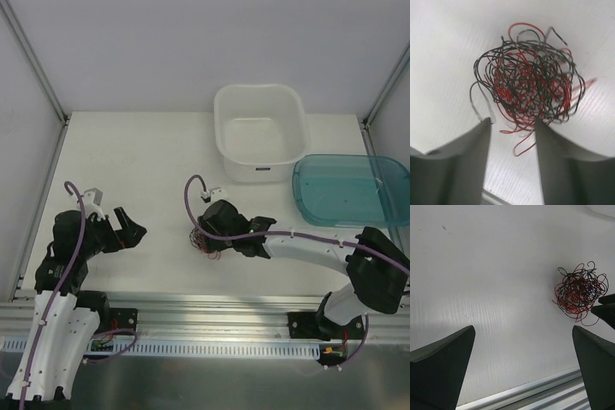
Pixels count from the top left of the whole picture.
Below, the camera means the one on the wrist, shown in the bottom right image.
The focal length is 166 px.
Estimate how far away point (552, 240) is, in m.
0.35
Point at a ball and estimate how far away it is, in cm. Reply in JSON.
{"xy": [581, 290], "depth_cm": 34.2}
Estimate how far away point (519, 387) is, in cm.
30.8
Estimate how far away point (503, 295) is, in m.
0.30
